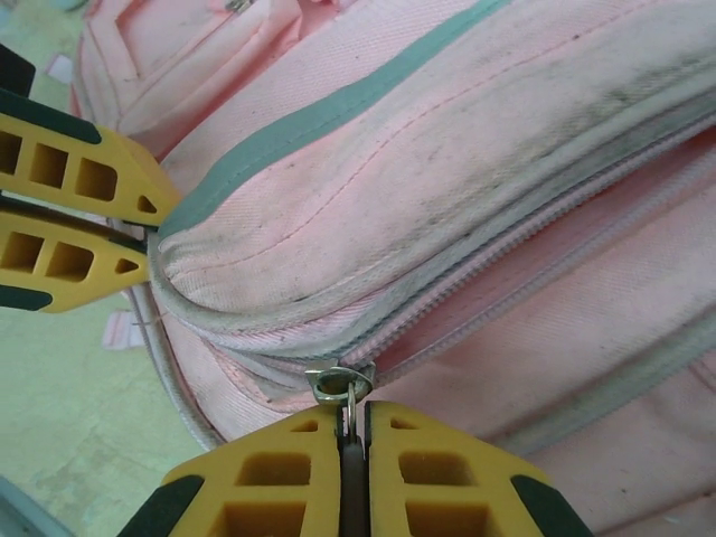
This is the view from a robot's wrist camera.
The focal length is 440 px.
[request] How far are the point at [100, 273] and the point at [50, 415] from each other? Report lengths in inches.
[reply] ~9.4 in
[request] Between the point at [383, 415] and the point at [50, 415], which is further from where the shot was taken?
[reply] the point at [50, 415]
[request] Distance of the point at [100, 273] from camera < 10 in?
[reply] yes
[request] I need the actual distance from the point at [326, 474] to the point at [375, 487], not the on-screen one. Report lengths in inches.
[reply] ~0.3 in
[request] What's the camera depth reading for the point at [311, 452]? Report lengths in inches.
[reply] ~2.8 in
